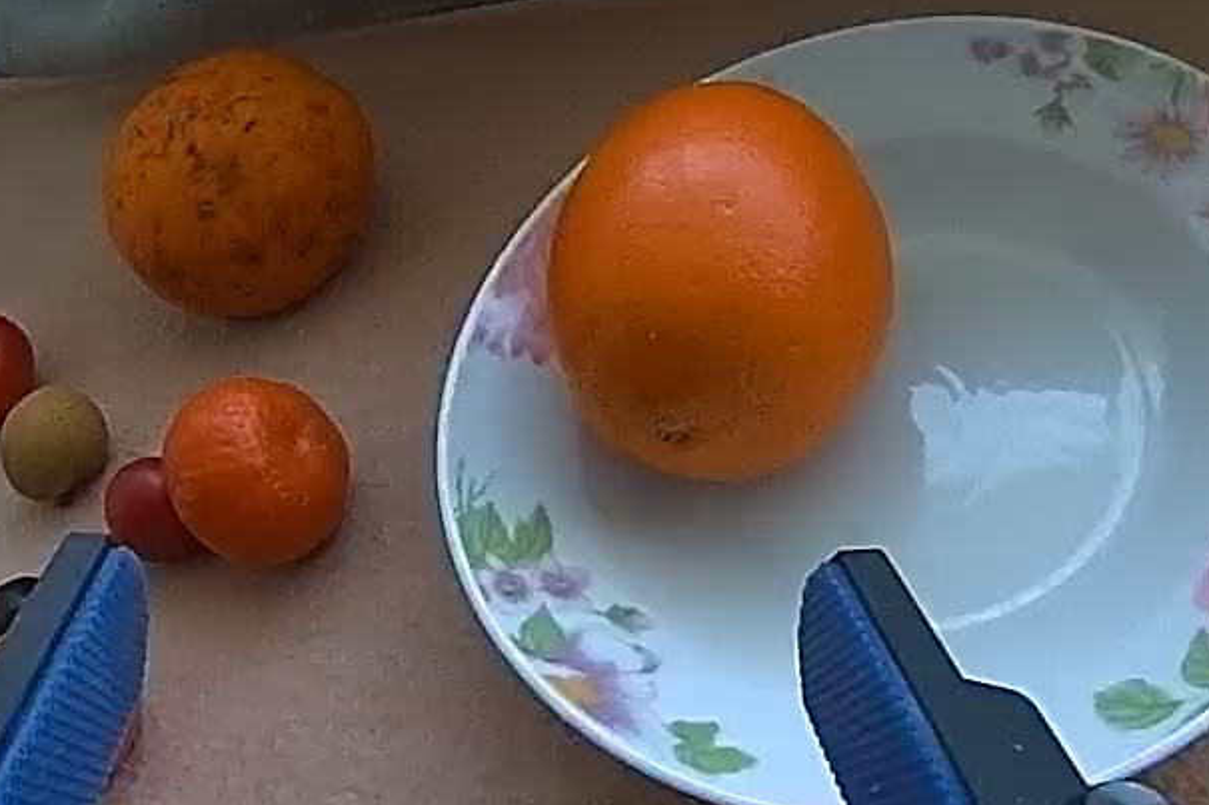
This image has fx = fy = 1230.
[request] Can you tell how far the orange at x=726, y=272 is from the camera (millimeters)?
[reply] 197 mm
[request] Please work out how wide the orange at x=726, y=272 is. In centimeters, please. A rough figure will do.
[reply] 6 cm
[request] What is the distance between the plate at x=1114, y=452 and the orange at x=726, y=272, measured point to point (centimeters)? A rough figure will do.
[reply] 8 cm
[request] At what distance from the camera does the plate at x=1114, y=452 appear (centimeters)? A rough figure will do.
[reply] 20 cm
